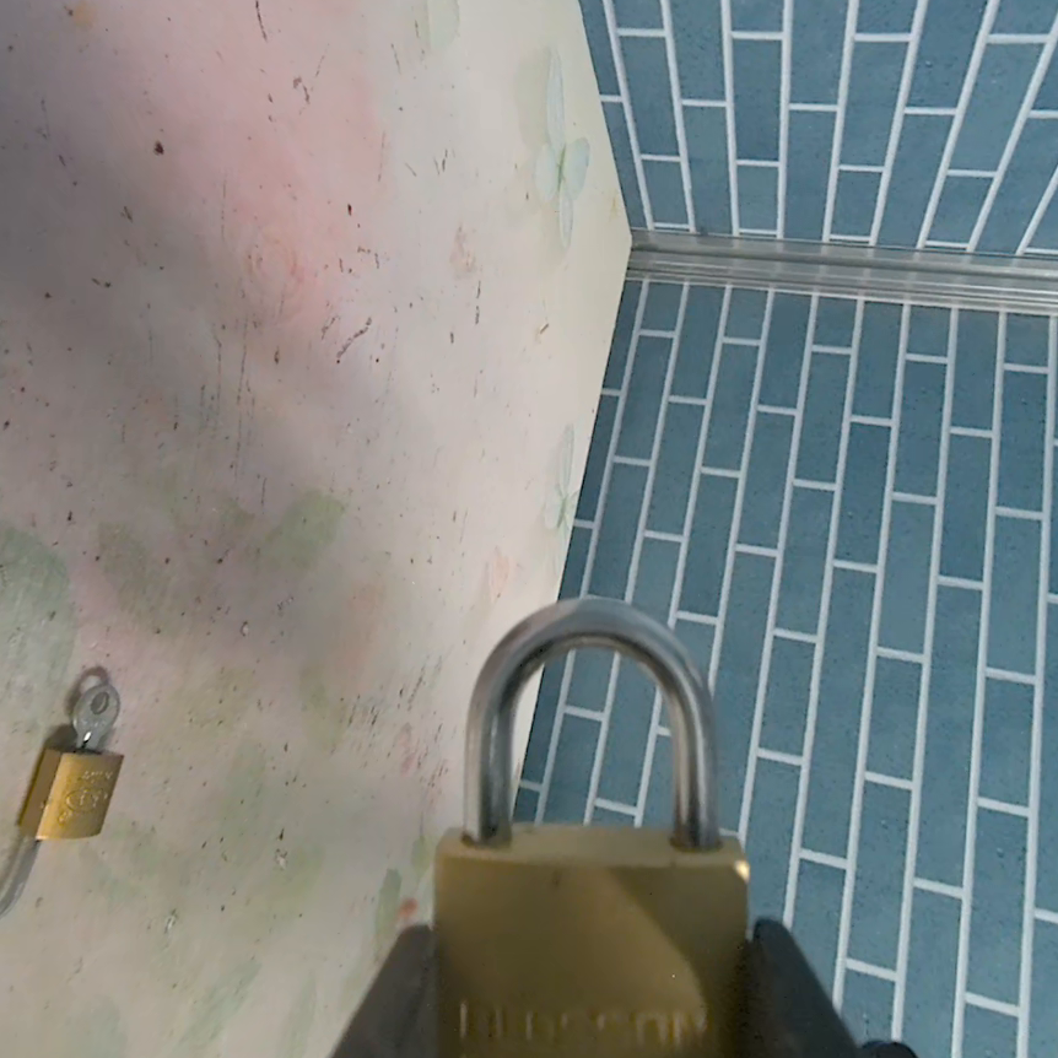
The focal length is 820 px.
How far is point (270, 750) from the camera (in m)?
0.309
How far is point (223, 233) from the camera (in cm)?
25.1
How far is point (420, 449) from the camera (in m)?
0.399
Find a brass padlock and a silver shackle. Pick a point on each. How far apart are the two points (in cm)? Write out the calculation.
Brass padlock: at (587, 922), depth ≈ 8.9 cm
Silver shackle: at (571, 625), depth ≈ 9.3 cm
Offset across the image ≈ 2.9 cm
Depth offset = 9.3 - 8.9 = 0.4 cm
Total distance = √(offset across the image² + depth offset²) = √(2.9² + 0.4²) = 2.9 cm
